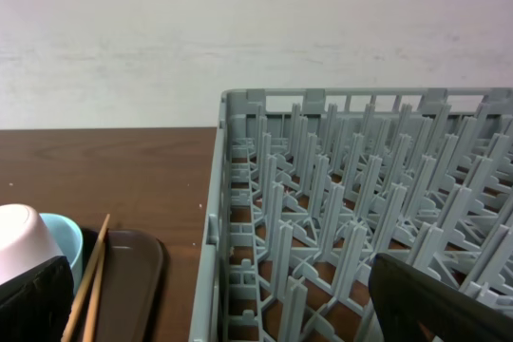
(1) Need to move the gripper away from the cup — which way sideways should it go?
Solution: right
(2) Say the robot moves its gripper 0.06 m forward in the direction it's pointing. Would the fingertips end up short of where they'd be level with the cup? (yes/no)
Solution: Yes.
